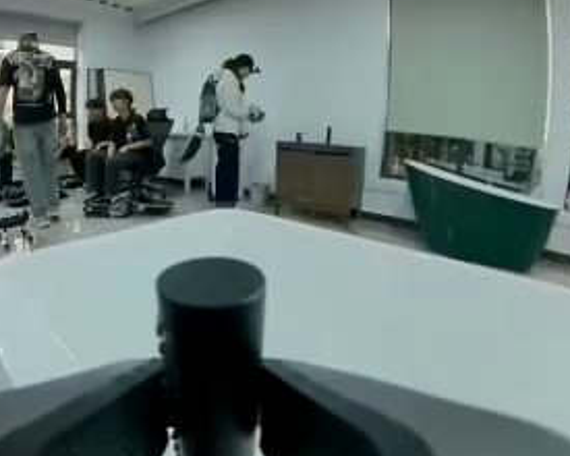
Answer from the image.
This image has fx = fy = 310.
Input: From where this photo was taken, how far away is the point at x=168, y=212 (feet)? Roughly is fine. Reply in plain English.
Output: I'd say 10 feet.
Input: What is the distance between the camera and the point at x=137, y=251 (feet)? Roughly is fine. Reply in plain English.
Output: About 2 feet from the camera.
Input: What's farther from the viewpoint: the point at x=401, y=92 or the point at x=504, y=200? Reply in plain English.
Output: The point at x=401, y=92 is deeper.
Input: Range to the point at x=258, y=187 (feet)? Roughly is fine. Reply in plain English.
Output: The point at x=258, y=187 sits about 12 feet away.
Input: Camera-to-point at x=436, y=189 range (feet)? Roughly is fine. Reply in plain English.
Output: The camera is 8 feet from the point at x=436, y=189.
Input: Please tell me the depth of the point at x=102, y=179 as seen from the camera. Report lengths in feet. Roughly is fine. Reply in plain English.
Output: Roughly 10 feet from the viewpoint.
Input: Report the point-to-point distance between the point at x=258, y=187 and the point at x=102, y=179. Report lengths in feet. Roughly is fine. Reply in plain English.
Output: That's roughly 6 feet.
